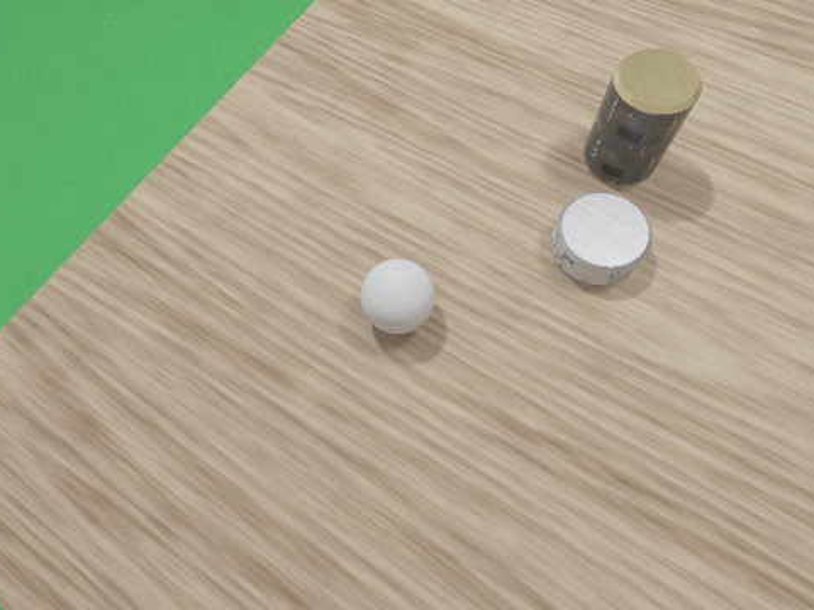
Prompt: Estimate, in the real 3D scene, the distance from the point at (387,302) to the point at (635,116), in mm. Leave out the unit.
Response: 266

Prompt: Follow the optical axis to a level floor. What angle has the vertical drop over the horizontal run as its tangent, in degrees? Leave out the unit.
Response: 67

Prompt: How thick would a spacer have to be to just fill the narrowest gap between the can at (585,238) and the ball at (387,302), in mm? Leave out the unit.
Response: 123

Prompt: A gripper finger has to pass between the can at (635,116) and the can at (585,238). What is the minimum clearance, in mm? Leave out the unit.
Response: 32

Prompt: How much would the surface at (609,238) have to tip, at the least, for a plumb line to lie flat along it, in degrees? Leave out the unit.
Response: 90

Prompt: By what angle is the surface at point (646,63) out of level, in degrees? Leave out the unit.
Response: 0

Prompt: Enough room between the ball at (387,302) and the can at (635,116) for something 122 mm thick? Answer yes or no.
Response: Yes

